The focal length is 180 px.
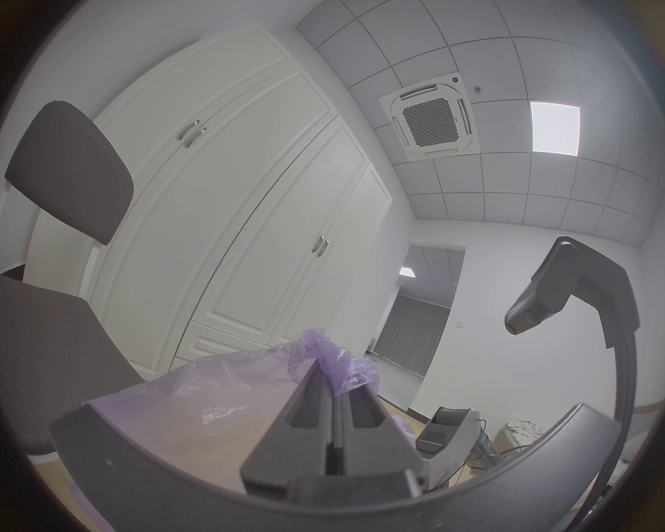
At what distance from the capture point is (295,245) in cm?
88.3

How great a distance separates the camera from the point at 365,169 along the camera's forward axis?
1.131 m

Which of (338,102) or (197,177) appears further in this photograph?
(338,102)

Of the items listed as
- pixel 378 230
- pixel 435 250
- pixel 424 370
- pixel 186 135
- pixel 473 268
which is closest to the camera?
pixel 186 135

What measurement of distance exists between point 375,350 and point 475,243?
17.528ft

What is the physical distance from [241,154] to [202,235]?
0.368 meters

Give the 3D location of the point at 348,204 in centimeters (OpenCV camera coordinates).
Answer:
(10.7, -38.9, 108.6)

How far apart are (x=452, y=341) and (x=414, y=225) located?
2056mm

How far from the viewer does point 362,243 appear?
1.233m

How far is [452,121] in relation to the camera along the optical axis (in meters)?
1.278

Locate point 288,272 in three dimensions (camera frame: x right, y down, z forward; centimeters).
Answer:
(-21.7, 2.7, 88.3)

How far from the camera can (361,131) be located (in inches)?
70.90

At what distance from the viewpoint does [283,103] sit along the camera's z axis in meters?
0.674

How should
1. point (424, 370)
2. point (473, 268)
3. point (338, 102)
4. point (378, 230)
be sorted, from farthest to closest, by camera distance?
point (424, 370)
point (473, 268)
point (338, 102)
point (378, 230)

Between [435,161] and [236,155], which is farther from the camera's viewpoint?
[435,161]

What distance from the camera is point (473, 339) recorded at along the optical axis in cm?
169.1

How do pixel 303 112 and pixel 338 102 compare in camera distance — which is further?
pixel 338 102

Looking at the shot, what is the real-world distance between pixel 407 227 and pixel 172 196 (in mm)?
3027

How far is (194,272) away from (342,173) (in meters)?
0.930

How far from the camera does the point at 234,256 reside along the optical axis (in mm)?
692

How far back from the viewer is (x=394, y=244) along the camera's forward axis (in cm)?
259.6

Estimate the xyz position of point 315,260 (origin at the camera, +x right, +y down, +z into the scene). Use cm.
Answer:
(-8.9, -3.5, 98.4)

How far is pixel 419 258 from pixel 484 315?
8.443 feet
